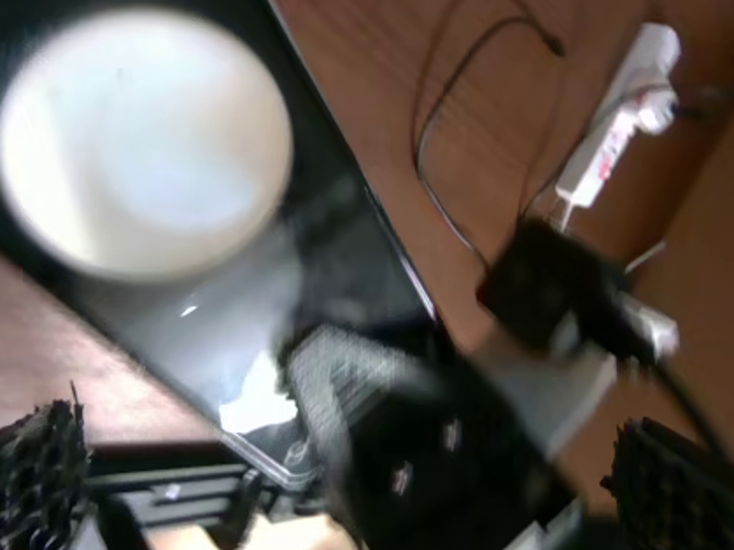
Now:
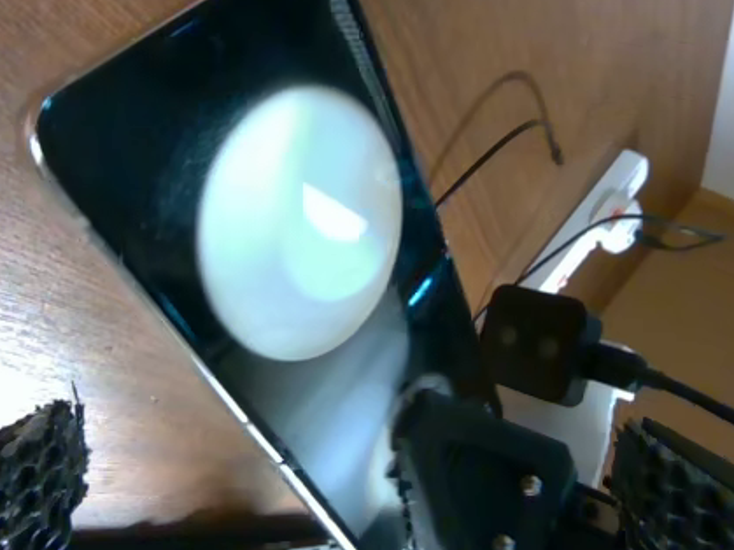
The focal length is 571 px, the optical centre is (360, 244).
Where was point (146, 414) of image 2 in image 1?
hidden
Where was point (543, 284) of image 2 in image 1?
[582, 180]
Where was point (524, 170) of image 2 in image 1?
[523, 70]
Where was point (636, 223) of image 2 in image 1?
[669, 96]
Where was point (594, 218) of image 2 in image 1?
[619, 100]
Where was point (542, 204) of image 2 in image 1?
[558, 99]
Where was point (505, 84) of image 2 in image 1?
out of view
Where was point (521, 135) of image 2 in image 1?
[498, 36]
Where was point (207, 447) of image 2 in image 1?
hidden
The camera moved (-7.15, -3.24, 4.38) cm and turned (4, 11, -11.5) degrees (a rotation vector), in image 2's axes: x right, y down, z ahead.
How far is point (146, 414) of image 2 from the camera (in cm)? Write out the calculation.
Same point in image 1: hidden, so can't triangulate
Estimated depth ≈ 32.9 cm
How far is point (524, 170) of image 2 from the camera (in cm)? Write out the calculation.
Same point in image 1: (523, 70)
Lens distortion: small
With the camera's turn undone = (523, 70) rotated by (-4, -11, 11.5) degrees = (434, 142)
Disparity in x = 434 − 524 = -90 px
Pixels from centre = 434 − 360 = 74 px
Depth = (focal length × move right − pixels from centre × move ahead) / disparity = (571 × (-7.15) − 74 × 4.38) / (-90) = (-4082.65 − 324.12) / (-90) = -4406.77 / (-90) = 49.0 cm
